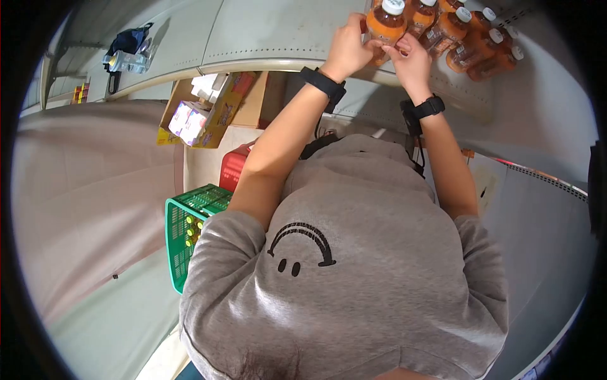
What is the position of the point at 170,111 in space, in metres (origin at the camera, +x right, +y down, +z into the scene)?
(-0.615, -0.350, 0.653)

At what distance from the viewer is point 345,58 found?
0.764ft

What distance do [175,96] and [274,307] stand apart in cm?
91.2

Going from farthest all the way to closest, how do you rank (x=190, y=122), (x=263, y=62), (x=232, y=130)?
(x=232, y=130) → (x=190, y=122) → (x=263, y=62)

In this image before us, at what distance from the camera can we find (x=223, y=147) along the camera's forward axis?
1432 millimetres

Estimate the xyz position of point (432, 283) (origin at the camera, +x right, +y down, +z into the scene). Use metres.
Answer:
(0.107, 0.080, 0.128)

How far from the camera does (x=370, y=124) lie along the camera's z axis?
1087 millimetres

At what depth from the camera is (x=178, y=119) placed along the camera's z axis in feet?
2.048

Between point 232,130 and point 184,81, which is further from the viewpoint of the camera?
point 232,130

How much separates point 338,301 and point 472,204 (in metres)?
0.263

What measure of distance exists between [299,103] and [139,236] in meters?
1.550

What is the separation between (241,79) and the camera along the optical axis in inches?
25.80

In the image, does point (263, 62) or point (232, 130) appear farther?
point (232, 130)

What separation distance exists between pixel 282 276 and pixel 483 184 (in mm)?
935

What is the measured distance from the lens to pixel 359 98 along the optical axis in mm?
939

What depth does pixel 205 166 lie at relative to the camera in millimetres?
1468

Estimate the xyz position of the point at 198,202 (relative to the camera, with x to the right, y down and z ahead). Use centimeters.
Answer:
(-46.1, 4.9, 72.5)

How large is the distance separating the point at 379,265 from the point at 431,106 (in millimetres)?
249

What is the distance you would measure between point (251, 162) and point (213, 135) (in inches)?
23.25

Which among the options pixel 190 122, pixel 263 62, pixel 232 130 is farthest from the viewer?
pixel 232 130

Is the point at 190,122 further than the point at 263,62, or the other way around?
the point at 190,122

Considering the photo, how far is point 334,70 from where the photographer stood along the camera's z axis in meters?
0.238

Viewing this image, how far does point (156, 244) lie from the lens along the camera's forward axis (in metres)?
1.071
